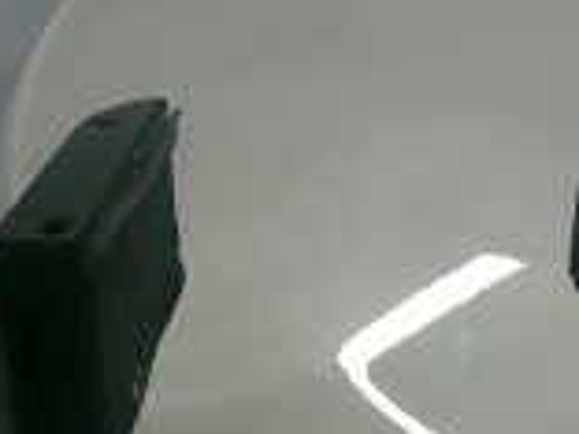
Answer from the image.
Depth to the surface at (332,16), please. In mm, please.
204 mm.
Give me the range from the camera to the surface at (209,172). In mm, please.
176 mm.
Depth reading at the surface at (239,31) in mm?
198 mm.
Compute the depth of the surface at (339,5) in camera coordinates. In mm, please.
206 mm.
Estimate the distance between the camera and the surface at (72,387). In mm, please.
80 mm.
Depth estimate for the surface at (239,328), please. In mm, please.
155 mm.
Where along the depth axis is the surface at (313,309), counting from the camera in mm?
159 mm.
